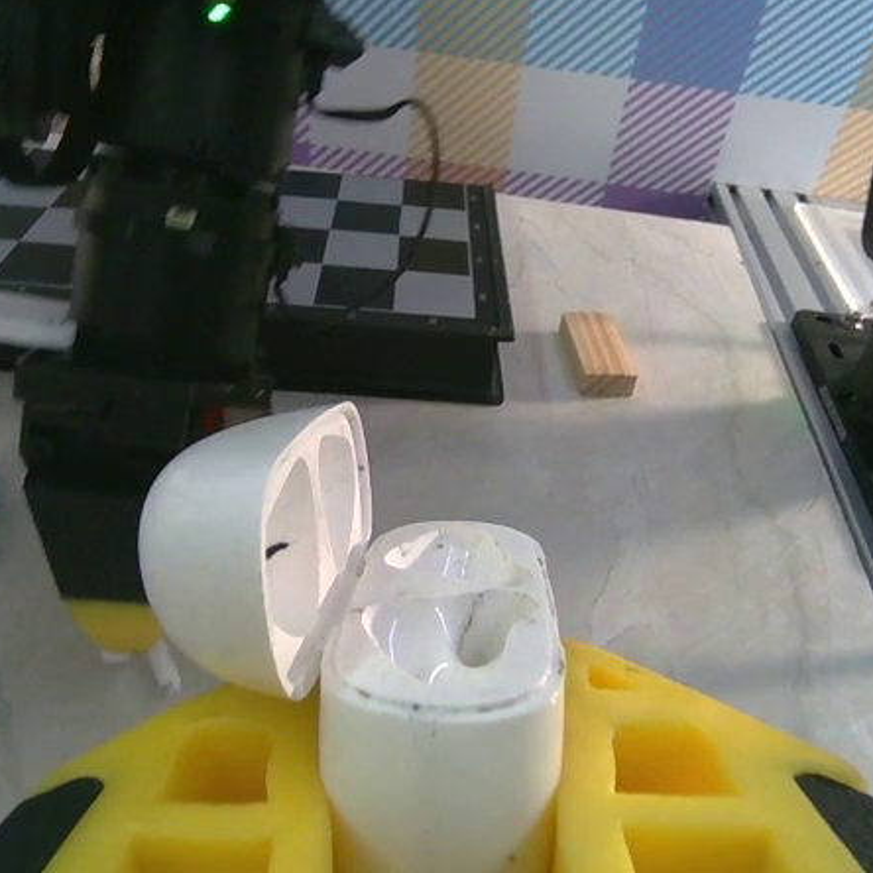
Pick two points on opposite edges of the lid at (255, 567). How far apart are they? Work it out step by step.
True size ≈ 2.4 cm
Edge pixels: (255, 421), (255, 689)
Apparent size = 689 - 421 = 268 px
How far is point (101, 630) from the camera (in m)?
0.230
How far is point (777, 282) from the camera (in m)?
0.532
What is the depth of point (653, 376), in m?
0.430
